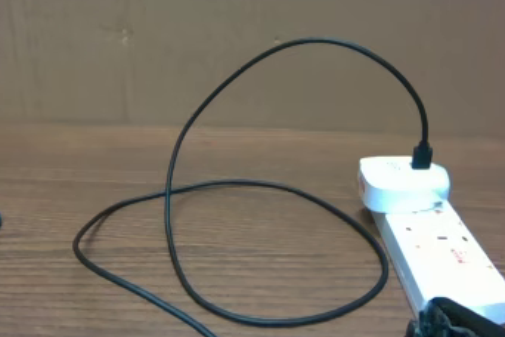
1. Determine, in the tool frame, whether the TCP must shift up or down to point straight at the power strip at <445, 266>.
Move down.
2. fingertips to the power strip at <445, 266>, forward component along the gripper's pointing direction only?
20.1cm more.
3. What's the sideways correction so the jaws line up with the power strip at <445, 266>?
Best guess: 18.0cm right.
